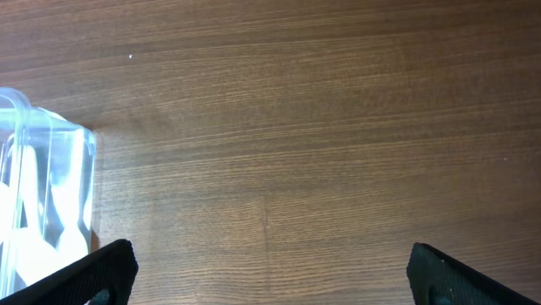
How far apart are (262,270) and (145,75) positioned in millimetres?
251

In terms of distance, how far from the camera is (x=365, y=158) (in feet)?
0.97

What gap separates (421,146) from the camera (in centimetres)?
29.3

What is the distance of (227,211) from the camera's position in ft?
0.97

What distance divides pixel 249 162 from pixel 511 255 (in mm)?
274

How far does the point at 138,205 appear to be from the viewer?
30.1 cm

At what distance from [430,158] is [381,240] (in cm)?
10.0

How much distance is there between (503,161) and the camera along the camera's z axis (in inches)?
11.24

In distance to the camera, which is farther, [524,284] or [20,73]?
[20,73]

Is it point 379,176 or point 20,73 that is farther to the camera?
point 20,73

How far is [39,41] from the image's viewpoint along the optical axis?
338mm

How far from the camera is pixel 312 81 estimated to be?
1.018 ft

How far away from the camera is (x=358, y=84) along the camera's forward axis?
12.07 inches

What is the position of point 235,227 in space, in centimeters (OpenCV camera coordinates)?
(-3.6, 7.7, 29.2)

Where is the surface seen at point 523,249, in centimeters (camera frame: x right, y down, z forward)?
(24.6, 9.4, 27.2)

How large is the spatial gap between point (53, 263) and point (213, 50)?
28.4cm

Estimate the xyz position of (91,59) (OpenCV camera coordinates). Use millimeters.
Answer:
(-212, -110, 331)

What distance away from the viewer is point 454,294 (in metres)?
0.07

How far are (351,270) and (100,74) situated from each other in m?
0.35

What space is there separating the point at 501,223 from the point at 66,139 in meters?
0.47

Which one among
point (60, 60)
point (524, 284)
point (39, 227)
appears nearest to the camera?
point (524, 284)

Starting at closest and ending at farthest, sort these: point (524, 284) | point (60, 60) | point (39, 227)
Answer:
1. point (524, 284)
2. point (39, 227)
3. point (60, 60)
